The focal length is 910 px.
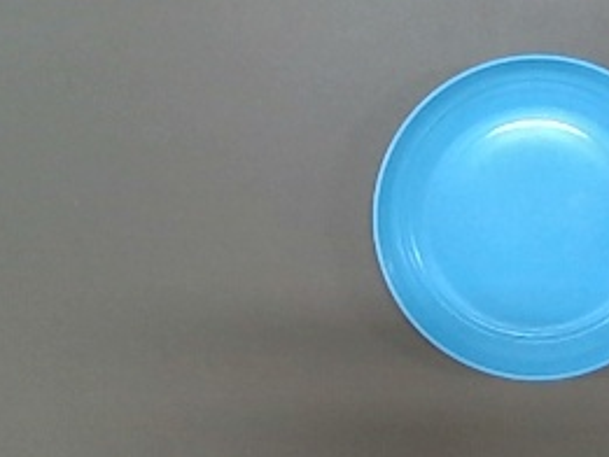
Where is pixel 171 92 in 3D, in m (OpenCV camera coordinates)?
(-0.081, -0.086, 0.587)

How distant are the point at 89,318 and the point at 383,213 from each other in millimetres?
206

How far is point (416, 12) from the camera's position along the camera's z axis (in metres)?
0.552

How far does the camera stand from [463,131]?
0.545m

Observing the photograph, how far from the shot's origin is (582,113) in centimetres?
53.0

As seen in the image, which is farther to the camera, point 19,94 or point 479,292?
point 19,94

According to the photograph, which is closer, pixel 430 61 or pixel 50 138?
pixel 430 61

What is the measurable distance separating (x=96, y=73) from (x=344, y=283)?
20.3 centimetres

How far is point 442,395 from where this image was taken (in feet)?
1.890

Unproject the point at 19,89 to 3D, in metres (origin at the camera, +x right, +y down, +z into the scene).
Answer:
(-0.175, -0.088, 0.606)

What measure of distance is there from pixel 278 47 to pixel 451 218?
151 mm

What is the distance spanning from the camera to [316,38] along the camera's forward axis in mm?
566

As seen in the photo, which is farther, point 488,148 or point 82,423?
point 82,423

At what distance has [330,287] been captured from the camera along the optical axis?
0.582 meters

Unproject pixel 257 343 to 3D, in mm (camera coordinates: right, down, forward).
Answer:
(-27, 73, 595)

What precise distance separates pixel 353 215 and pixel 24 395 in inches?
9.61

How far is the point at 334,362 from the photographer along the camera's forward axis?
587 millimetres

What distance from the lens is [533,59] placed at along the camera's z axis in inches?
20.33

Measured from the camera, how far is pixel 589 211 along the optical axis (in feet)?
1.763

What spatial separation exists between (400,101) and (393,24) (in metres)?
0.048

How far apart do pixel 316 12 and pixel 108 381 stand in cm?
27.1
